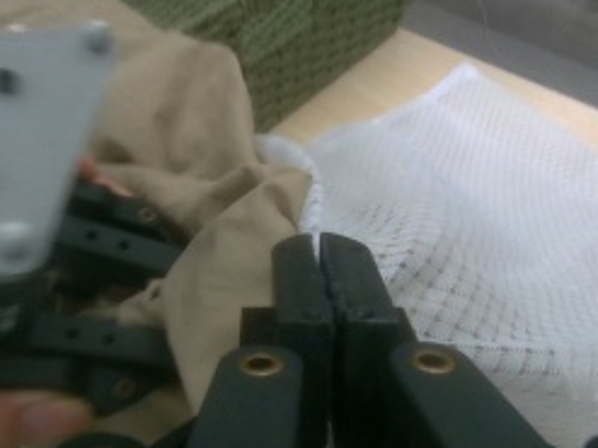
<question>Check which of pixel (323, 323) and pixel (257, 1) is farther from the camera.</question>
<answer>pixel (257, 1)</answer>
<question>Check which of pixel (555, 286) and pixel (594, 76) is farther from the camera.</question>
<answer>pixel (594, 76)</answer>
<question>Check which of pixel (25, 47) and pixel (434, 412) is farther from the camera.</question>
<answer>pixel (25, 47)</answer>
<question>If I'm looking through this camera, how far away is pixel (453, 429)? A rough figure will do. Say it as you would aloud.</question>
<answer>six centimetres</answer>
